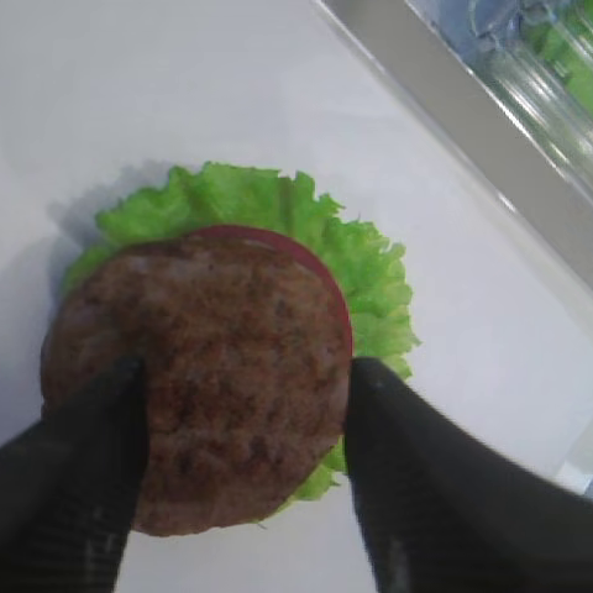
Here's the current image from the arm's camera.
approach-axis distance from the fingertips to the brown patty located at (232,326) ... 3 centimeters
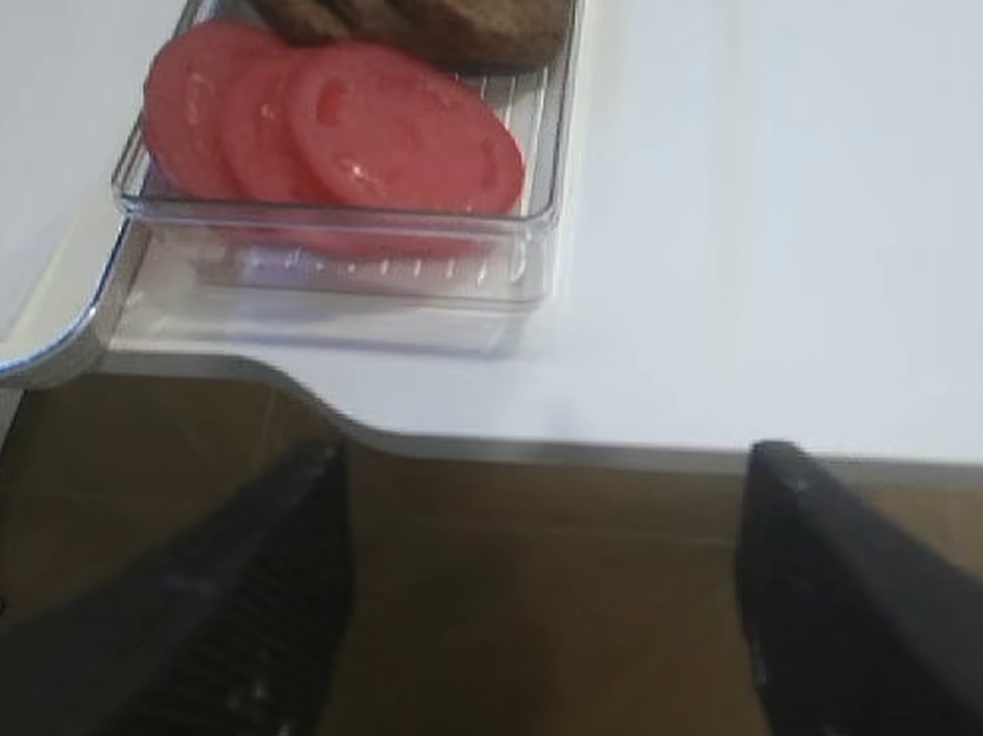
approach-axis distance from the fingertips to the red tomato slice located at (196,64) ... 21 centimeters
